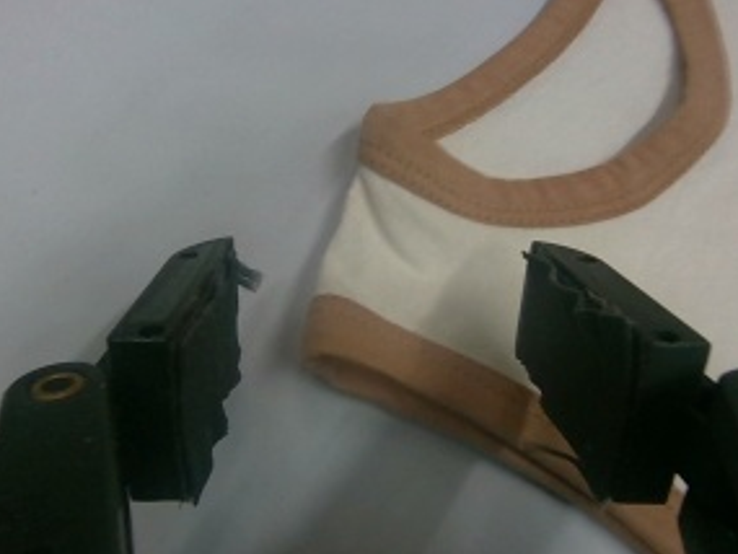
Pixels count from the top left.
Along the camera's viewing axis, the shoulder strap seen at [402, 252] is 12.0 cm out.
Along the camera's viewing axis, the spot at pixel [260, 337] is 10.9 cm out.
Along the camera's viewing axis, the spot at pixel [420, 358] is 10.8 cm out.
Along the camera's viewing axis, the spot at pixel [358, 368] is 10.7 cm out.
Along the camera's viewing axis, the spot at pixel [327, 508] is 9.9 cm out.
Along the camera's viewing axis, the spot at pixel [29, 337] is 10.4 cm out.
